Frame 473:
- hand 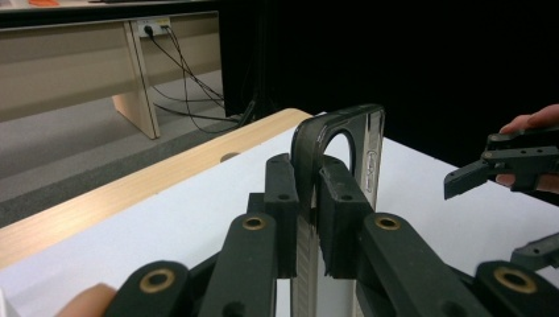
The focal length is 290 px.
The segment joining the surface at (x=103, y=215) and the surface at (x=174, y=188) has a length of 0.102 meters.
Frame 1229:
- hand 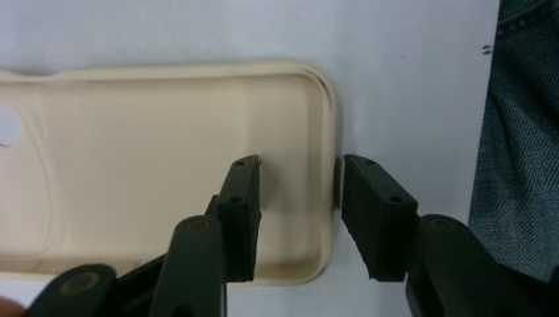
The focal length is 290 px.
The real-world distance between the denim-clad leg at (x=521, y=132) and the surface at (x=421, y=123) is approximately 0.093 meters.
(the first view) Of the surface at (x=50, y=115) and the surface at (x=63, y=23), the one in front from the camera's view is the surface at (x=63, y=23).
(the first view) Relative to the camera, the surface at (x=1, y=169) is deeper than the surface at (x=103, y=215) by 1.085 meters.
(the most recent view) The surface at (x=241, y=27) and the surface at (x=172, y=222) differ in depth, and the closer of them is the surface at (x=241, y=27).
